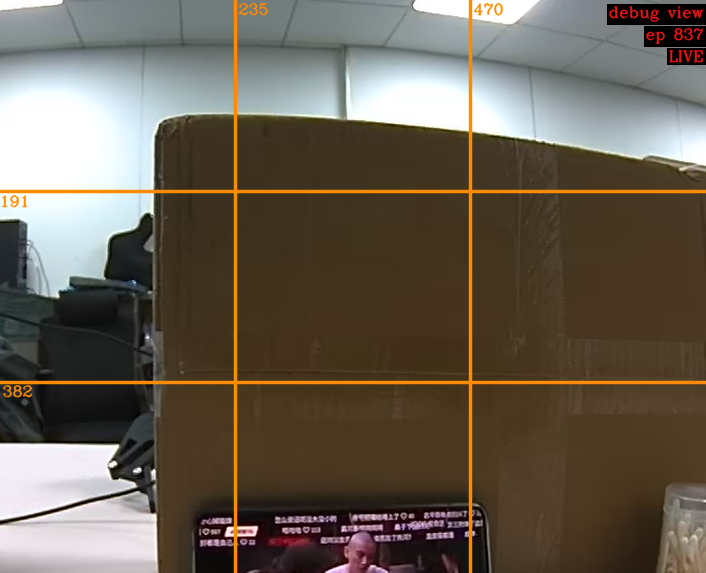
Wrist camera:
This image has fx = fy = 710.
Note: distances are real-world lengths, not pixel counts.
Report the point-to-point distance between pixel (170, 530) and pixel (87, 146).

4.0 m

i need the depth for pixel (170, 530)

0.4 m

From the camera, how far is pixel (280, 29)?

4.0 m

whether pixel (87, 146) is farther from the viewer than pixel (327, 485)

yes

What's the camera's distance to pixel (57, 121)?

4.0 m

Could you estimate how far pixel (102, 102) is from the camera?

4.0 m

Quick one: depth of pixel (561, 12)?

3.6 m

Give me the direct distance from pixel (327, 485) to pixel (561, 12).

3.8 m

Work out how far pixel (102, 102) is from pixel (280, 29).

1.2 m

